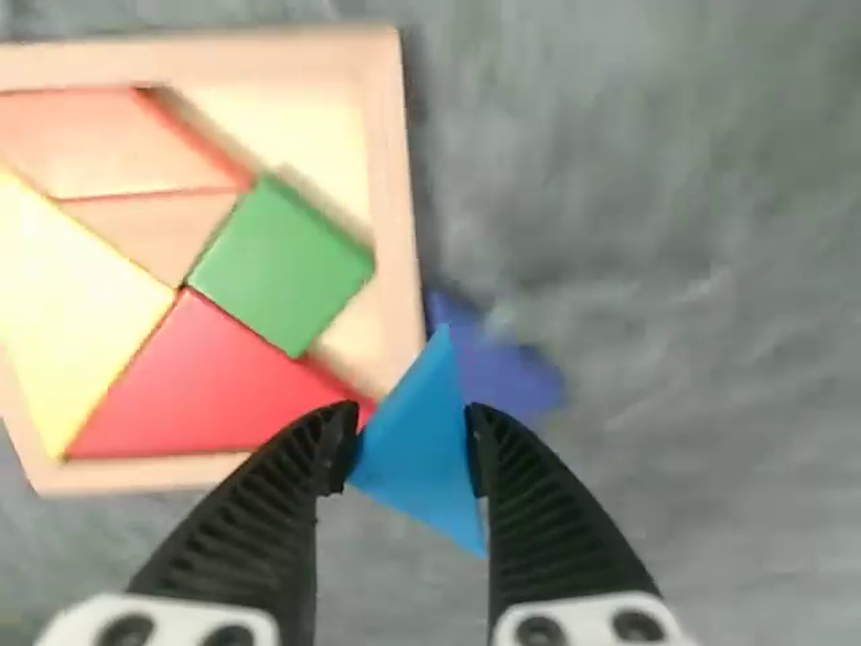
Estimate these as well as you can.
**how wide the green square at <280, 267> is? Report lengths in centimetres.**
3.9

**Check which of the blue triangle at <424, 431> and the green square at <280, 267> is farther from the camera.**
green square

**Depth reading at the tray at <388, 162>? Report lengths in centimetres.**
16.0

